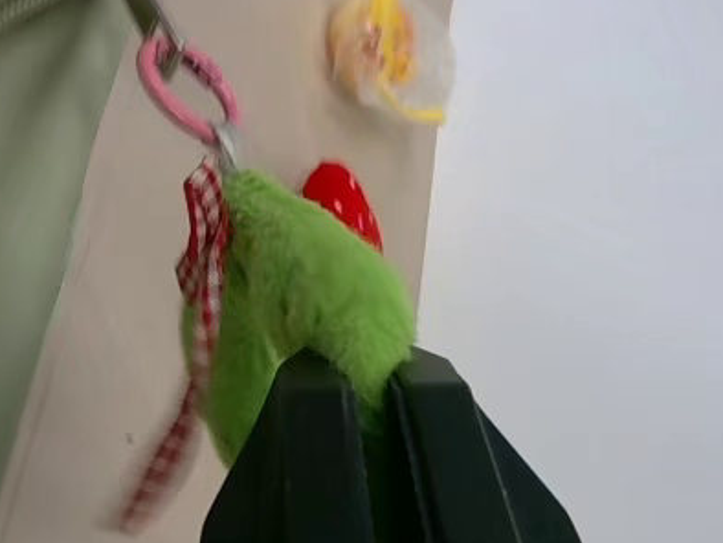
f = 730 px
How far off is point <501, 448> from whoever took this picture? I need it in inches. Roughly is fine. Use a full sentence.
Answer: Measured from the camera, point <501, 448> is 3 inches away.
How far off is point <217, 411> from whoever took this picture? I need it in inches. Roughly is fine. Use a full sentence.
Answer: Measured from the camera, point <217, 411> is 5 inches away.
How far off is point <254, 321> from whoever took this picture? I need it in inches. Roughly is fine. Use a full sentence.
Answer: Measured from the camera, point <254, 321> is 4 inches away.
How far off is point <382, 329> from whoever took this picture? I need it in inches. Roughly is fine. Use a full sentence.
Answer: Measured from the camera, point <382, 329> is 3 inches away.
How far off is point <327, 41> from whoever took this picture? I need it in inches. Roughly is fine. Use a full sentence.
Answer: Measured from the camera, point <327, 41> is 19 inches away.
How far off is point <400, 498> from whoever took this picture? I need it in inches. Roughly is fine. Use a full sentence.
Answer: Measured from the camera, point <400, 498> is 3 inches away.
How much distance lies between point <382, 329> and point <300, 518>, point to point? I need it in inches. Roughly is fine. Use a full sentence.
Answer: The distance from point <382, 329> to point <300, 518> is 1 inch.
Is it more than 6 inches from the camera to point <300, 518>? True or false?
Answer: false
